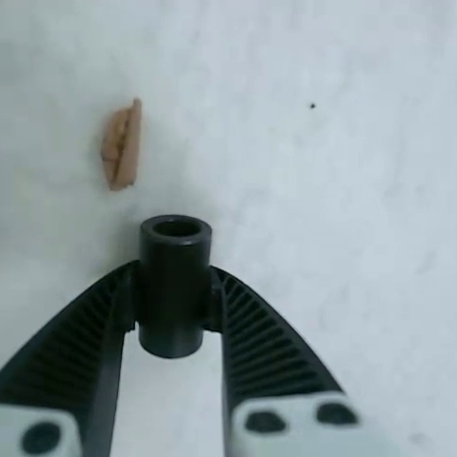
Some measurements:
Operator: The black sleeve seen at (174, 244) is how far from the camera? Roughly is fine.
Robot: Approximately 4 in
